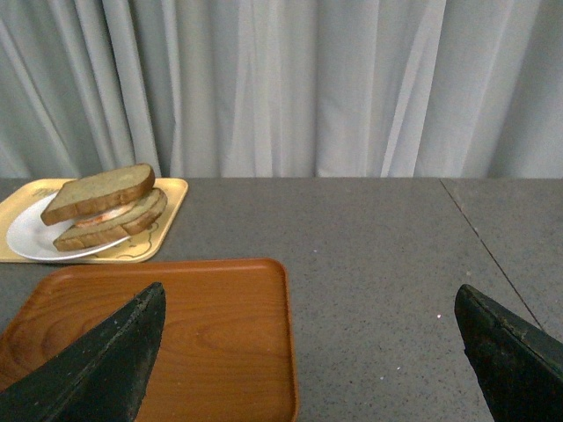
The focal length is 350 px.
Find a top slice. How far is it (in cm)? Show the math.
Position in the image: (98, 192)
Edge pixels: (47, 206), (154, 178)
Span in the image = √((154 − 47)² + (206 − 178)²) = 111 px
Physical span ≈ 14.4 cm
Depth = focal length × physical span ÷ span in the image = 350 × 14.4 ÷ 111 = 45.4 cm
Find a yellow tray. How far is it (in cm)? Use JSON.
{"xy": [145, 243], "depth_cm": 51.2}
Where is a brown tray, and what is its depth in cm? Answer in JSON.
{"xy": [225, 362], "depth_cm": 34.9}
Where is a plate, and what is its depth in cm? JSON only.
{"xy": [30, 237], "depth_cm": 51.1}
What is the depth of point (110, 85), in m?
0.59
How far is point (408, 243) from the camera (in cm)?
50.6
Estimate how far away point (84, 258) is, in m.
0.49
